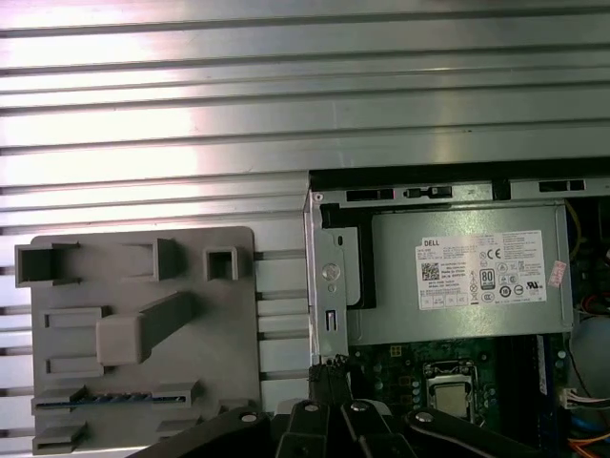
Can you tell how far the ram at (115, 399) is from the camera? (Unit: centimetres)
~35.0 centimetres

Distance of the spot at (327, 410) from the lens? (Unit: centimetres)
~10.8 centimetres

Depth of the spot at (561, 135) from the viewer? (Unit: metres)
~0.386 metres

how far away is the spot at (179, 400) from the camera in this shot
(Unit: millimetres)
~343 millimetres

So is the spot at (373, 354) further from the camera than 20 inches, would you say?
No

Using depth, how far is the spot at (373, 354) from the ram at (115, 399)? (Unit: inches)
~9.7 inches

